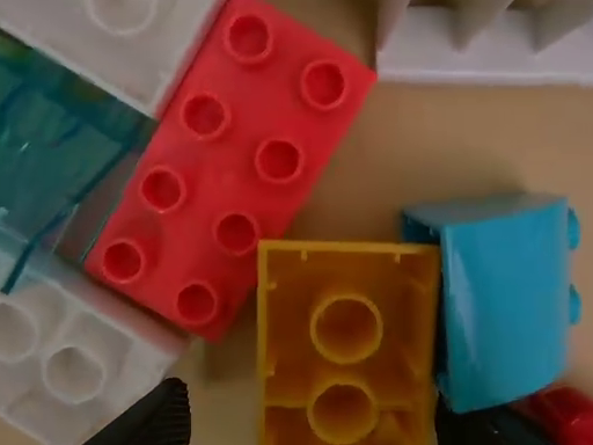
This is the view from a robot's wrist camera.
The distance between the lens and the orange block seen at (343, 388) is 9 centimetres.
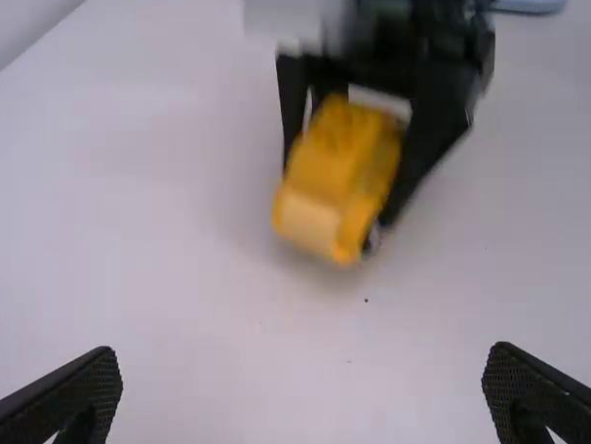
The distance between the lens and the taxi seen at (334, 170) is 19 centimetres.
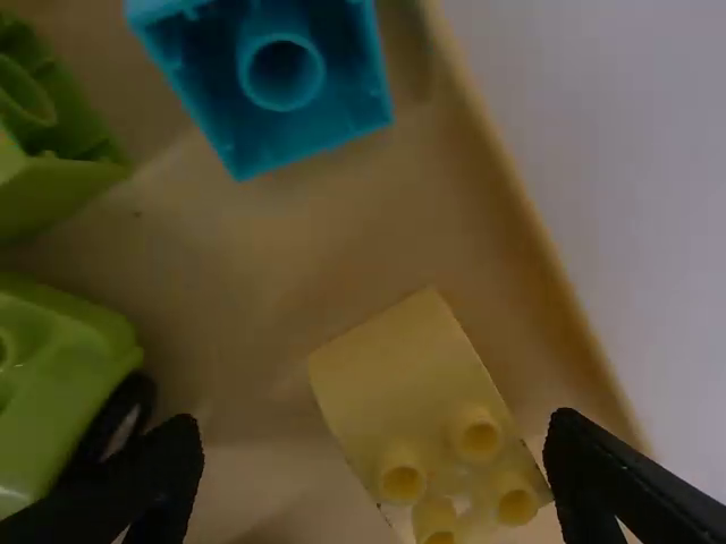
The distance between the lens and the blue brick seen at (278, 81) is 8 centimetres.
